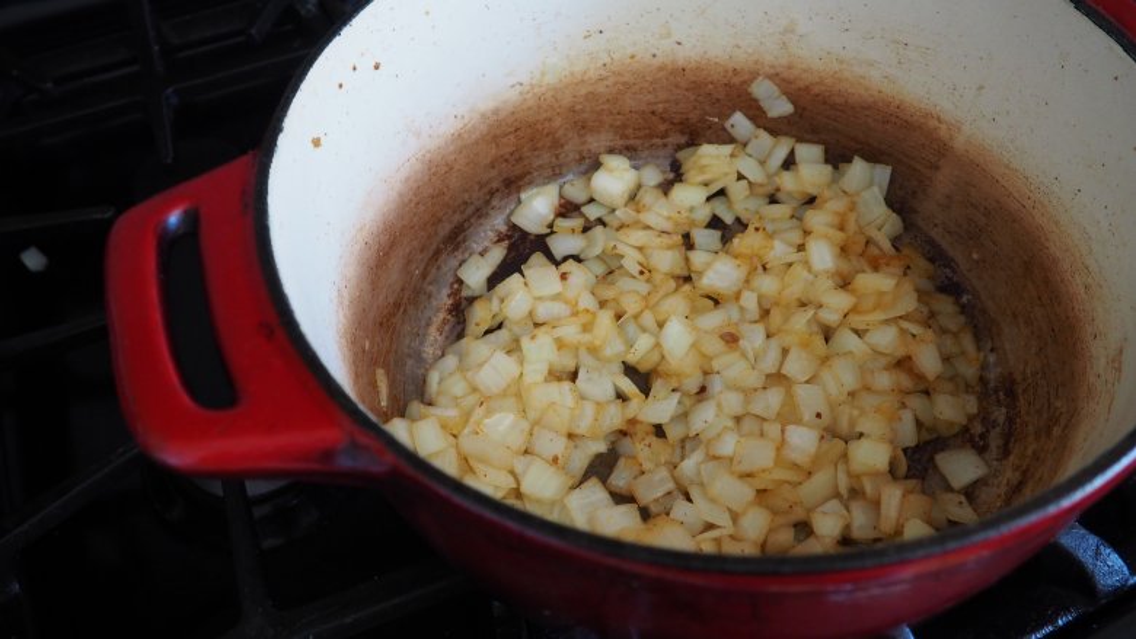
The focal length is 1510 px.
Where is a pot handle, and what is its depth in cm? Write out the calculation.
Position in the image: (243, 339)
Edges: (144, 203), (287, 473)
Size in pixels = sqrt((287 - 144)^2 + (473 - 203)^2) = 306 px
True size: about 8.5 cm
Distance from the camera = focal length * true size / size in pixels = 1510 * 8.5 / 306 = 41.9 cm
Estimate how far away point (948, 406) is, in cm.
53.3
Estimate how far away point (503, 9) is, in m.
0.536
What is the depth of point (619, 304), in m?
0.562
